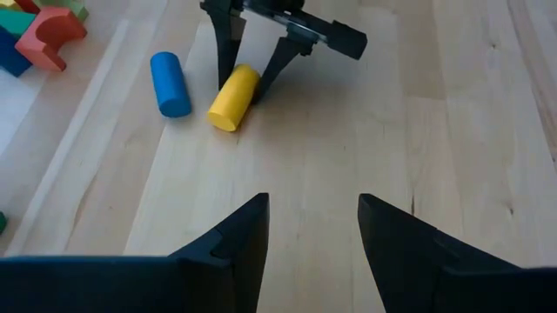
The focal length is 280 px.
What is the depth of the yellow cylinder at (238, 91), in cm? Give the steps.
Actual span ≈ 6.5 cm
Edge pixels: (218, 128), (252, 68)
Span in the image = √((252 - 218)² + (128 - 68)²) = 69 px
Distance = focal length · actual span / span in the image = 280 · 6.5 / 69 = 26.4 cm
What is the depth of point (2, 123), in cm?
27.4
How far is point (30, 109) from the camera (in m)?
0.28
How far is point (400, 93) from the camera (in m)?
0.29
